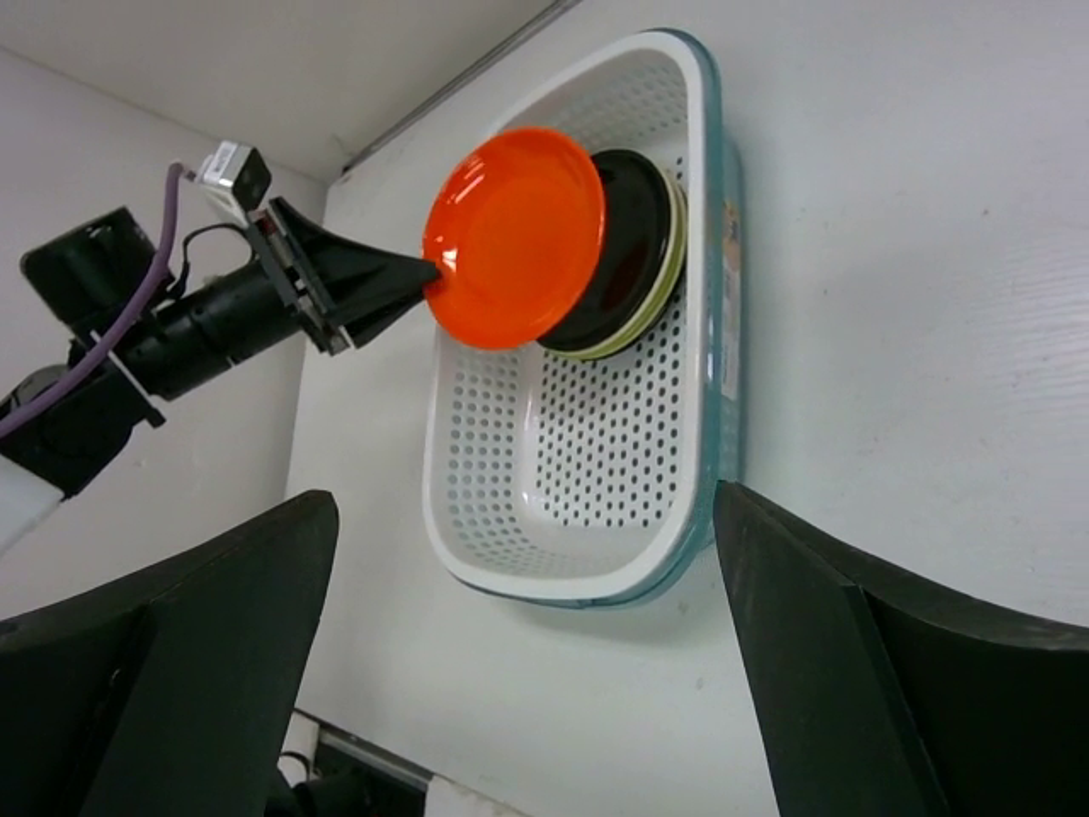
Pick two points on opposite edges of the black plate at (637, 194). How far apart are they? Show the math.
Physical span ≈ 13.4 cm
Edge pixels: (588, 347), (643, 156)
Span in pixels = √((643 - 588)² + (347 - 156)²) = 199 px
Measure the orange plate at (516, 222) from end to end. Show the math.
Physical span ≈ 14.7 cm
Edge pixels: (502, 348), (524, 128)
Span in pixels = √((524 - 502)² + (348 - 128)²) = 221 px
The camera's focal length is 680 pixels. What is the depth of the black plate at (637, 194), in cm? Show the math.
Depth = focal length × physical span / span in pixels = 680 × 13.4 / 199 = 45.8 cm
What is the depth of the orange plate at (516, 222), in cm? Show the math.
Depth = focal length × physical span / span in pixels = 680 × 14.7 / 221 = 45.2 cm
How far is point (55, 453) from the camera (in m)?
0.398
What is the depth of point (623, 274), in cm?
44.6
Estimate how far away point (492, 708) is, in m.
0.535
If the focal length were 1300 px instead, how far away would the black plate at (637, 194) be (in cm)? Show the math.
Depth = focal length × physical span / span in pixels = 1300 × 13.4 / 199 = 87.5 cm
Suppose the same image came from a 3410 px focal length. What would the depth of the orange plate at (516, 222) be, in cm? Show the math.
Depth = focal length × physical span / span in pixels = 3410 × 14.7 / 221 = 226.8 cm
